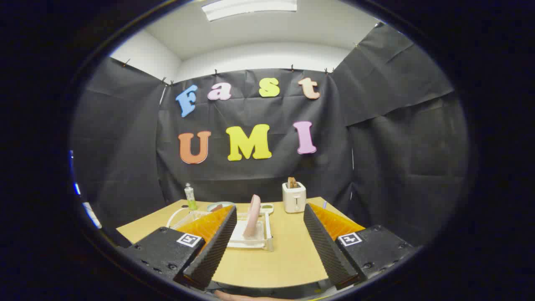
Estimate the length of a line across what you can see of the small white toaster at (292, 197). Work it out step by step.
True size ~ 13.0 cm
Edges: (282, 198), (306, 196)
Size in pixels = sqrt((306 - 282)**2 + (198 - 196)**2) = 24 px
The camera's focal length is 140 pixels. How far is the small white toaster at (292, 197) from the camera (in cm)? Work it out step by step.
Depth = focal length * true size / size in pixels = 140 * 13.0 / 24 = 75.8 cm
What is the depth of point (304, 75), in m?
1.155
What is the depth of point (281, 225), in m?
0.539
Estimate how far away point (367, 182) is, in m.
0.840
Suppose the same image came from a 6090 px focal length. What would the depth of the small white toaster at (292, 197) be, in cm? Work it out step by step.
Depth = focal length * true size / size in pixels = 6090 * 13.0 / 24 = 3298.8 cm
